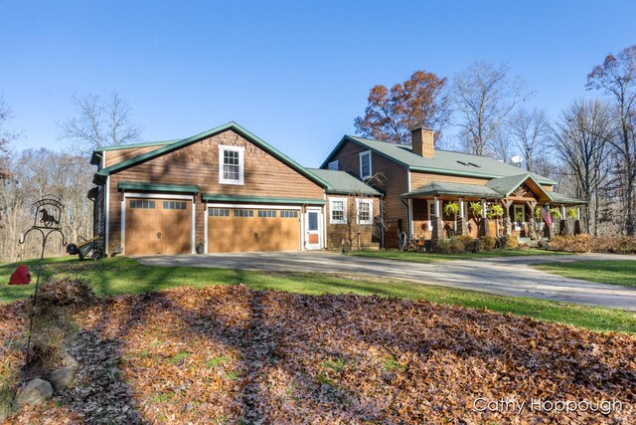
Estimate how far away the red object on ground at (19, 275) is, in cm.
425.0
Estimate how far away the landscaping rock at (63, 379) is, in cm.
380.3
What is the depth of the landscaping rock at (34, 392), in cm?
357.2
